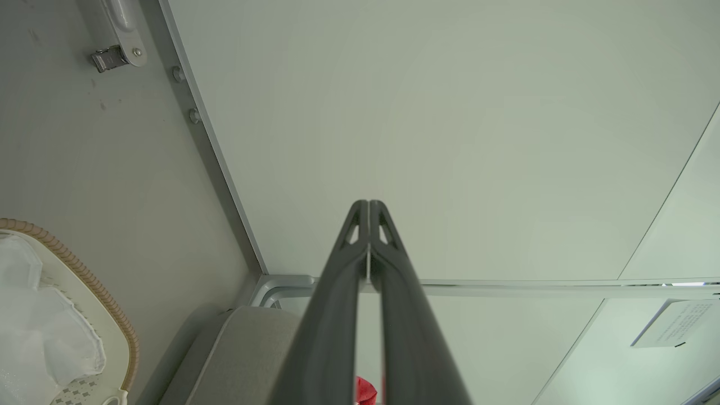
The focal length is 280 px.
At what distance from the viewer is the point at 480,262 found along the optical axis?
81.7 cm

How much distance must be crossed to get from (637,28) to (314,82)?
23.93 inches

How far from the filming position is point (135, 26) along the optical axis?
43.5cm

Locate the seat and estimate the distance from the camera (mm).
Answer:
(247, 349), 614 mm

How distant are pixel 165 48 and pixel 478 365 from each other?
1485 millimetres

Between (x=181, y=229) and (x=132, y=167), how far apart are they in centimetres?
18.8

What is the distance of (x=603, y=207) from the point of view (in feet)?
2.183

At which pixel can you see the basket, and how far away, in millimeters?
(112, 315), 341 millimeters

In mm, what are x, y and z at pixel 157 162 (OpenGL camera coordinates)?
(-446, 68, -586)

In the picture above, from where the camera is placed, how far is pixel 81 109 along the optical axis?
0.431 m

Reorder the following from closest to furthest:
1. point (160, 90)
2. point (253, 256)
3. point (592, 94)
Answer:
point (592, 94), point (160, 90), point (253, 256)

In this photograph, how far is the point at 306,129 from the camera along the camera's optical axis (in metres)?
0.637

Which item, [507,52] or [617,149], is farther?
[617,149]

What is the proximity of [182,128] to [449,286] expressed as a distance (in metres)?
0.891

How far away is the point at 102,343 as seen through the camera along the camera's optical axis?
356mm

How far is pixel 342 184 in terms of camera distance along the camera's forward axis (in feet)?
2.332

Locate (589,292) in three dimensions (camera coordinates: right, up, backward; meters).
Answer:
(0.703, -0.305, -0.814)

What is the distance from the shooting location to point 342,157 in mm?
668

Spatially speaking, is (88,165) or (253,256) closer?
(88,165)
